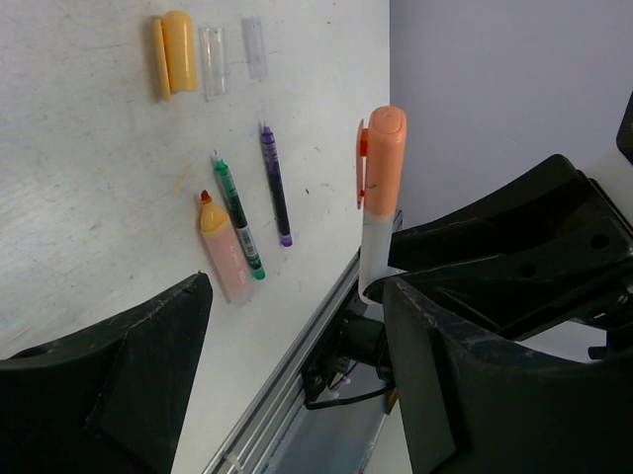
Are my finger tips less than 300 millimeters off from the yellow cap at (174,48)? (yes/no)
yes
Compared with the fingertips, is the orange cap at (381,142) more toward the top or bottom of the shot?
top
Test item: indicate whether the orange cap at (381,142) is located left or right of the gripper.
right
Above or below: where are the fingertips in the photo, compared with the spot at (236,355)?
above
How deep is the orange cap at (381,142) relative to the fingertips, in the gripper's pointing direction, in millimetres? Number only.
37
